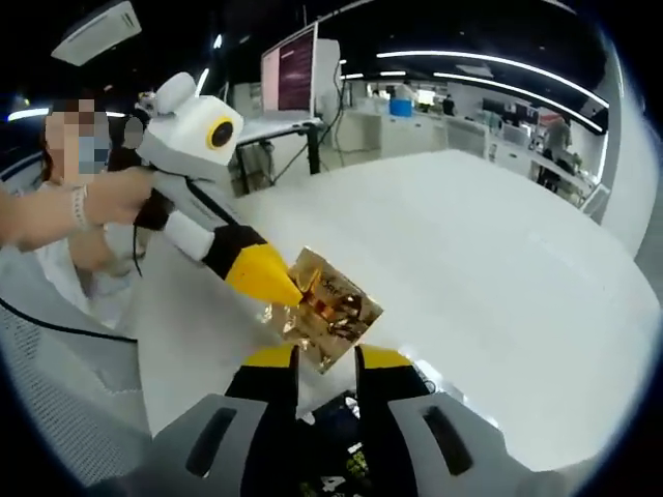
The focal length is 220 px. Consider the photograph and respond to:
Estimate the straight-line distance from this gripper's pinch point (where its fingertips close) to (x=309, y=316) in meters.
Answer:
0.028

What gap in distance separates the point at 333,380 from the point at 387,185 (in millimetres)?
399

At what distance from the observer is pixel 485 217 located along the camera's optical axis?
1.086 ft

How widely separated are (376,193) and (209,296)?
0.340 meters

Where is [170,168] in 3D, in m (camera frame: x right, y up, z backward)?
(-0.109, 0.056, -0.116)

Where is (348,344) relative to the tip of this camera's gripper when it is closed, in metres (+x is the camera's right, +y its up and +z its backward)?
(0.001, -0.001, 0.005)

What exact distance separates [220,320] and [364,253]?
183 millimetres

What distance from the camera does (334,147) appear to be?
137.21 inches

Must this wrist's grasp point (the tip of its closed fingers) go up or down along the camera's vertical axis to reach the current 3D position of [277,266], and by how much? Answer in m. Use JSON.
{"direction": "up", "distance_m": 0.045}

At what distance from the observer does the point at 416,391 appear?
2.48 inches

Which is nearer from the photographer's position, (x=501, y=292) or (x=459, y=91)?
(x=501, y=292)

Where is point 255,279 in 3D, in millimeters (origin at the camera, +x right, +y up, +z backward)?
(-44, -18, -126)

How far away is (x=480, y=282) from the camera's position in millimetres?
215

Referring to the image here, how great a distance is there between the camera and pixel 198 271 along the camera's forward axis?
0.254 metres

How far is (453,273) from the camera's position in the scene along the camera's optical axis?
23.0cm

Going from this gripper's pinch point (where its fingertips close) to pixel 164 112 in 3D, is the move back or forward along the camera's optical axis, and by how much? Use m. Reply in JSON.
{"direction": "back", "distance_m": 0.026}

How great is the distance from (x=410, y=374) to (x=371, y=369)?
1.6 centimetres

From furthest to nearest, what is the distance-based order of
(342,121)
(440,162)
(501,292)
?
(342,121)
(440,162)
(501,292)

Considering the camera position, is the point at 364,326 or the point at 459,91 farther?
the point at 459,91

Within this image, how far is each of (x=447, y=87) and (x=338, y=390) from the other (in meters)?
6.053

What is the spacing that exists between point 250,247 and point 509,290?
281 millimetres

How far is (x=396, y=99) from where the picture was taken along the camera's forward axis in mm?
2266

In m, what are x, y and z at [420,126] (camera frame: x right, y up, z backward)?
(1.011, 1.353, -1.997)

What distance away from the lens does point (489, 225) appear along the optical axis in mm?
312

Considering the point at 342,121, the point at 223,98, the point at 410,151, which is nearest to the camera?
the point at 223,98

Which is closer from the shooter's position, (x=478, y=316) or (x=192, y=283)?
(x=478, y=316)

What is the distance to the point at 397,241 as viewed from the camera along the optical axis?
0.934 feet
